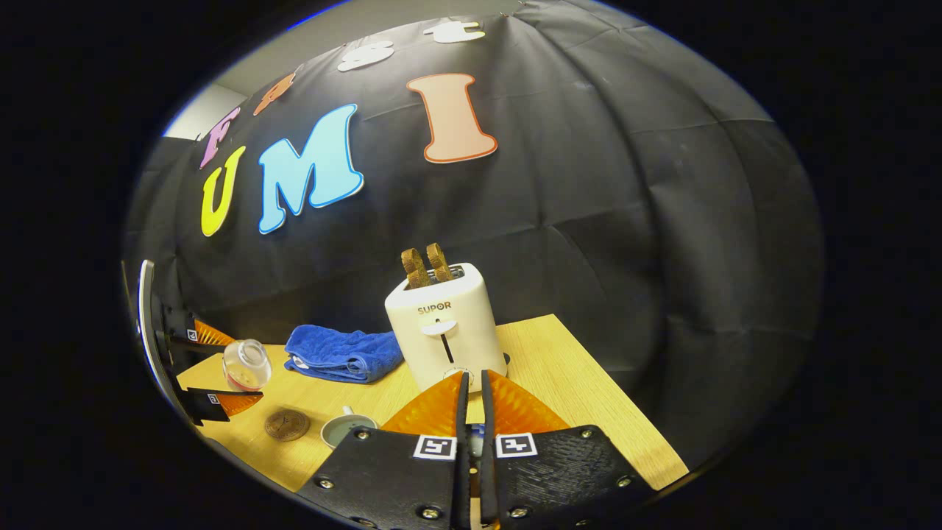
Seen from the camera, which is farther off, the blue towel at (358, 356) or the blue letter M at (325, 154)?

the blue letter M

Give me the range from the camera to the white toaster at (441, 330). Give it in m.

0.229 m

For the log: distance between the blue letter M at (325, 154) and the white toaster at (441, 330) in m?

0.506 m

